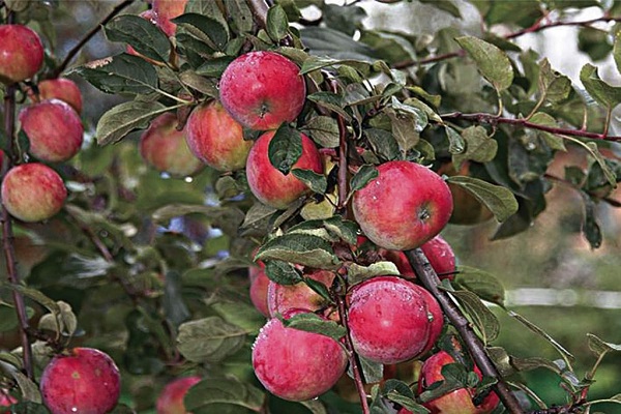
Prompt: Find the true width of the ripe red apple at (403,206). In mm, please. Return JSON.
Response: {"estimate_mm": 70}

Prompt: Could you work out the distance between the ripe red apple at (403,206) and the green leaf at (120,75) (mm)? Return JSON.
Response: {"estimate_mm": 258}

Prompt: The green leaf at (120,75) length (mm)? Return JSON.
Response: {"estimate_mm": 69}

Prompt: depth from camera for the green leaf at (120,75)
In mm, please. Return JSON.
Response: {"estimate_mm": 1023}

